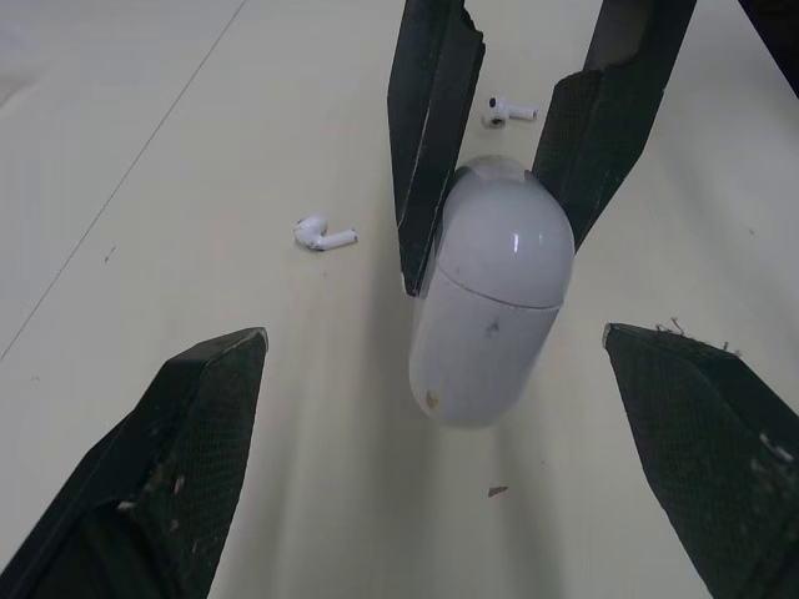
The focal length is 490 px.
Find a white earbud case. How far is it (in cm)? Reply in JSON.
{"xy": [490, 293], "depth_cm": 7.8}
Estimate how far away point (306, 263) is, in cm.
23.7
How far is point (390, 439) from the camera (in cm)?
18.3
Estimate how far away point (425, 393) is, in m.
0.092
